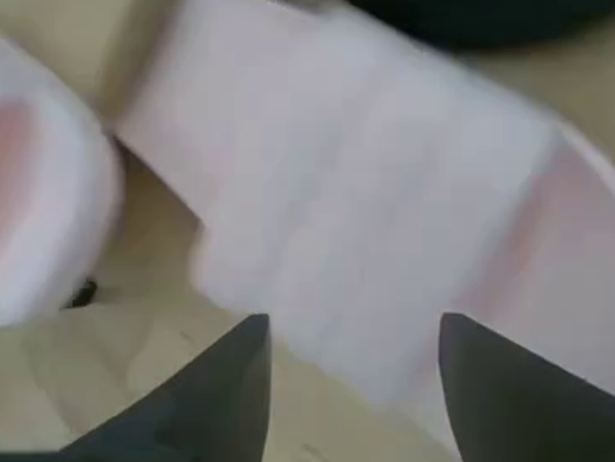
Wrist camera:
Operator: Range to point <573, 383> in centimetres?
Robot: 7 centimeters.
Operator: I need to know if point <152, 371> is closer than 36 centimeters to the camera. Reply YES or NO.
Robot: YES.
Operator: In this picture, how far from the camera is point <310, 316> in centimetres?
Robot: 16 centimeters.
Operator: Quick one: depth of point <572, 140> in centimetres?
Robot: 15 centimeters.
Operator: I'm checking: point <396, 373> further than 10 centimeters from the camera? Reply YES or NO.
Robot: YES.
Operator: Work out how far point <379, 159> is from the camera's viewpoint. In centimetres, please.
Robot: 15 centimeters.
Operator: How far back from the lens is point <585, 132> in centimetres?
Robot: 16 centimeters.
